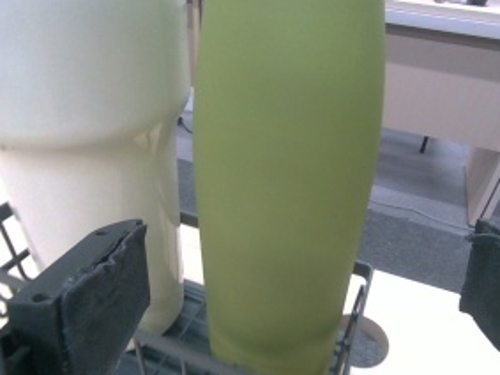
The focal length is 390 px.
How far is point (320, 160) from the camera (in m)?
0.117
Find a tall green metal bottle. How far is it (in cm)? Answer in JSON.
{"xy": [285, 191], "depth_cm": 12.3}
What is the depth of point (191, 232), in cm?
38.6
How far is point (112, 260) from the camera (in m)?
0.077
